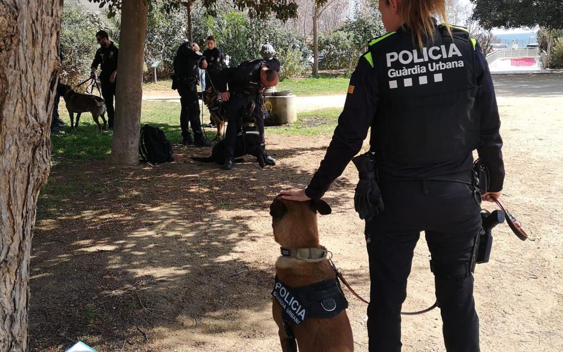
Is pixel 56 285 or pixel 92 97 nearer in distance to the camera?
pixel 56 285

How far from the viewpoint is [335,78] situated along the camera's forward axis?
82.5ft

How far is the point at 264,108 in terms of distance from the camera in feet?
27.7

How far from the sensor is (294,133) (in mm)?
11320

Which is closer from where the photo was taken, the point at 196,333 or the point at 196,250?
the point at 196,333

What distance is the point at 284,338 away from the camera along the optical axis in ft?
8.90

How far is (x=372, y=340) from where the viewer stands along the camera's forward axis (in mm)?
2562

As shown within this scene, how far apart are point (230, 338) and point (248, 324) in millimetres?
196

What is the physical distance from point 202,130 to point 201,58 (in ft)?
7.78

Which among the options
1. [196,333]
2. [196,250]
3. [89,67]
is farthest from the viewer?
[89,67]

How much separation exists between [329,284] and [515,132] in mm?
9285

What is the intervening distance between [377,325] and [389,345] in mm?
117

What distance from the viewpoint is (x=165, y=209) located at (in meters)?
6.09

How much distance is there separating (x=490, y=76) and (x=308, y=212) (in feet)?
3.84

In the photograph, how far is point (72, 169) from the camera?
8.08m

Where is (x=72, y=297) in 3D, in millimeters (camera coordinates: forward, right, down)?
(3900, -1640, 954)

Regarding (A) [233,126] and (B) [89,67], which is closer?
(A) [233,126]

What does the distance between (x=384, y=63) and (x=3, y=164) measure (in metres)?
1.66

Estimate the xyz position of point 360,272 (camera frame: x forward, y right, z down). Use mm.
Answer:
(4422, 703, 856)

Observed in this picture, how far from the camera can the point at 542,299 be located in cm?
389

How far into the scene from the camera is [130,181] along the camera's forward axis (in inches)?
289

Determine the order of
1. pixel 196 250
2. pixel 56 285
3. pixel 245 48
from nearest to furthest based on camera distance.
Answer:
pixel 56 285 < pixel 196 250 < pixel 245 48

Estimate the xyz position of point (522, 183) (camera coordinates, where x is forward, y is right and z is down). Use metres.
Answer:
(6.98, 3.39, 0.11)
